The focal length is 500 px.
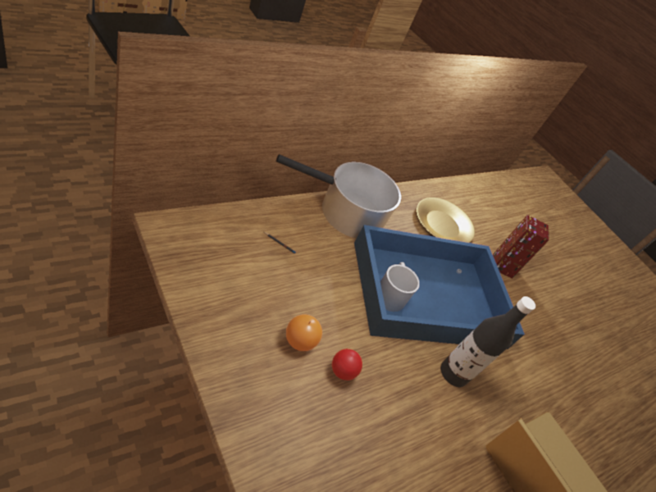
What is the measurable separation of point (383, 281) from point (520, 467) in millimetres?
501

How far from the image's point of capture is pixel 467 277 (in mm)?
1472

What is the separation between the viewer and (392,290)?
48.79 inches

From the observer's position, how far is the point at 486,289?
1.443m

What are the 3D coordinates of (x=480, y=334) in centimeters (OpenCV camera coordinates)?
(33.0, 19.1, 109.4)

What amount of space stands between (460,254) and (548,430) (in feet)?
1.697

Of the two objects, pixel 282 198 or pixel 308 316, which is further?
pixel 282 198

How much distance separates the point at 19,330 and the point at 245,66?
1.261 metres

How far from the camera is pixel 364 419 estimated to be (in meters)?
1.068

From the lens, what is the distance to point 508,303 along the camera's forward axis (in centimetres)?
134.6

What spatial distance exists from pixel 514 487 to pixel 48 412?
1.404 m

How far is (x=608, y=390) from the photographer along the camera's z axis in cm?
136.4

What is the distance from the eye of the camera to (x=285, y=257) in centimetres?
129.5

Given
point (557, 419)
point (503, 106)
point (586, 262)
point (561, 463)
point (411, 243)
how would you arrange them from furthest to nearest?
1. point (503, 106)
2. point (586, 262)
3. point (411, 243)
4. point (557, 419)
5. point (561, 463)

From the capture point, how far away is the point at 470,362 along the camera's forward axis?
3.720 feet

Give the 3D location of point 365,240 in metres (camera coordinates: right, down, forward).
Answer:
(0.099, -0.014, 1.335)

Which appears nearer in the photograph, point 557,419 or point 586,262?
point 557,419
